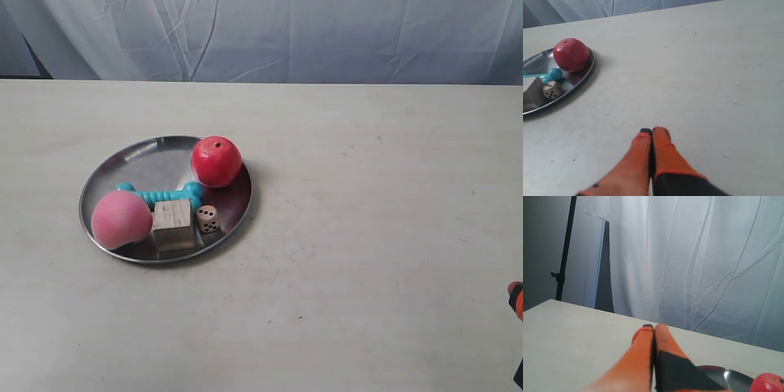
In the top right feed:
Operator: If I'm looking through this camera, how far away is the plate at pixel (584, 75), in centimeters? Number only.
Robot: 47.9
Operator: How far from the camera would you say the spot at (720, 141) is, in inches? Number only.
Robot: 11.0
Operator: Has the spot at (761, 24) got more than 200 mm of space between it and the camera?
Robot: yes
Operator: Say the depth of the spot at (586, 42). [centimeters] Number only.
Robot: 61.9
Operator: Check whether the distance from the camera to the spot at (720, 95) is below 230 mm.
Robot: no
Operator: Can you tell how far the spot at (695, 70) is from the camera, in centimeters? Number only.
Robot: 40.0
